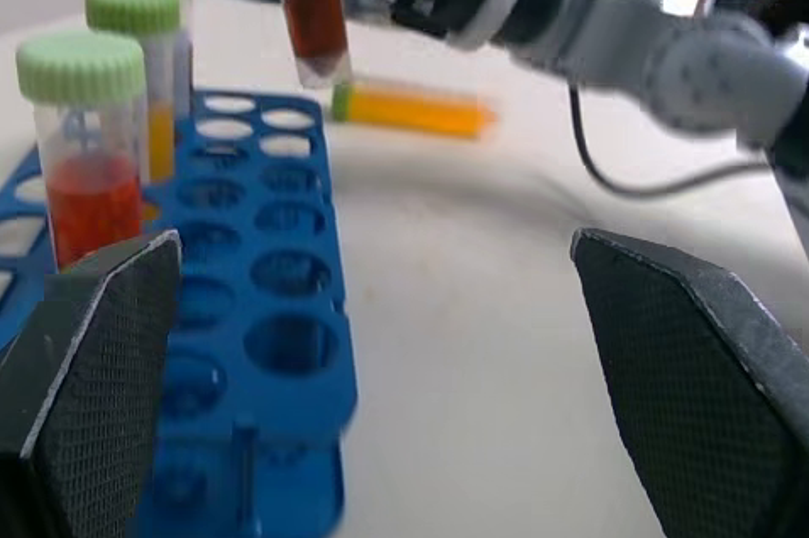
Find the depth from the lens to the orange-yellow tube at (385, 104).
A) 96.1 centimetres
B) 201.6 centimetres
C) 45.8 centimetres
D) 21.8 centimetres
C) 45.8 centimetres

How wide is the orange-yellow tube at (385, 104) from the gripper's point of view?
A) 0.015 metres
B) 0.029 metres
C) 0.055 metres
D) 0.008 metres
B) 0.029 metres

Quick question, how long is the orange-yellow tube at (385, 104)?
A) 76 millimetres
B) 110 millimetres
B) 110 millimetres

